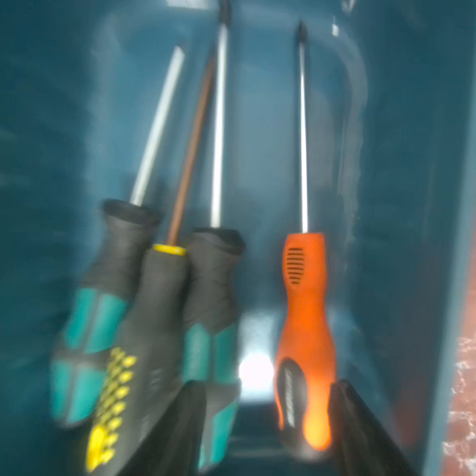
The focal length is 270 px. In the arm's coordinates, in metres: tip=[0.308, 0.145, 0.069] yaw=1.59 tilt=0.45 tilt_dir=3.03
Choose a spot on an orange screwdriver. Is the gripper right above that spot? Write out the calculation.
Orange screwdriver: pixel (305, 301)
Going straight down, the gripper lands at: (262, 336)
Offset right in the image ≈ 0.019 m
Offset up in the image ≈ 0.023 m
Image right, in the arm's axes = (cos(yaw), sin(yaw)) = (cos(1.59), sin(1.59)) = (-0.019, 1.000)
Image up, in the arm's axes = (-sin(yaw), cos(yaw)) = (-1.000, -0.019)
Move = offset right × image right + offset up × image up = 0.019 × (-0.019, 1.000) + 0.023 × (-1.000, -0.019) = (-0.023, 0.019) m
Goal = tip + move = (0.308, 0.145) + (-0.023, 0.019) = (0.285, 0.164) m
Length of the move = √((-0.023)² + 0.019²) = 0.030 m
Lined up (within 0.02 m)? 0.030 ≥ 0.02, so no
